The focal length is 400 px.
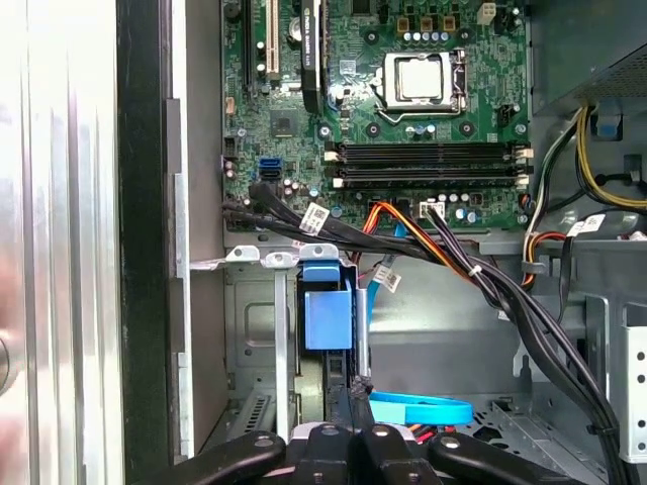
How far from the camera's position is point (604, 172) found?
32.9 centimetres

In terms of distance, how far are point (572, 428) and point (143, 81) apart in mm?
334

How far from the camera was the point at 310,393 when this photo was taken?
0.185 metres

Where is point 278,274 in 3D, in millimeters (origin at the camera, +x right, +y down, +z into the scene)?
(-21, 12, 183)

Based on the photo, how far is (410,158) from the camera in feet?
1.022

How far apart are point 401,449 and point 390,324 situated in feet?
0.788

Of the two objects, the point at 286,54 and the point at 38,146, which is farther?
the point at 38,146

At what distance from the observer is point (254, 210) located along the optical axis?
31.5cm

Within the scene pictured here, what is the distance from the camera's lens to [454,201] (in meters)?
0.312

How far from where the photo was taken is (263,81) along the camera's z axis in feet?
1.046

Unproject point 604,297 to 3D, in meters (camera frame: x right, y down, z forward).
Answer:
(0.168, 0.030, 0.237)

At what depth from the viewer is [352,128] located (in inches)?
12.58

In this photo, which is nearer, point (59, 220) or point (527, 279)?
point (527, 279)

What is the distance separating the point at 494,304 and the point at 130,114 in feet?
0.780

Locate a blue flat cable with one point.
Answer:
(420, 410)

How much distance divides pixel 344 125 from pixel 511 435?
263mm

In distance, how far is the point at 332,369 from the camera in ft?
0.608

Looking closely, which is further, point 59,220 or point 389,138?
point 59,220
